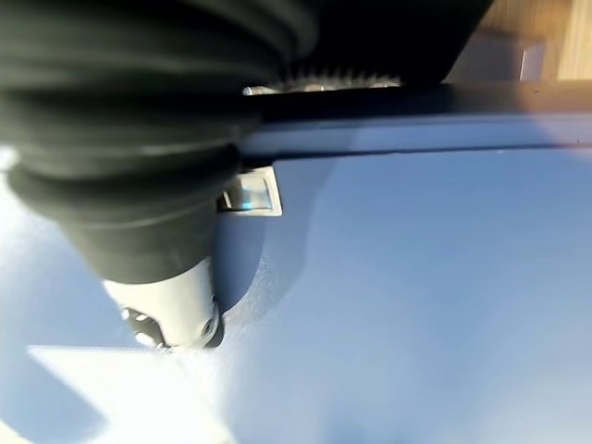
depth of the spot at (547, 267) 89mm
I need to know: is the spot at (503, 374) over 51mm from the camera? (Y/N) Y
how much further is the spot at (95, 359) than the spot at (361, 310) from the cam 93mm
How far is the spot at (89, 353) from me, looking through this camera? 196mm
Between the spot at (79, 355) and the spot at (123, 284), what's closest to the camera? the spot at (123, 284)
How far do you reckon the spot at (361, 310) is from the spot at (79, 355)? 195mm
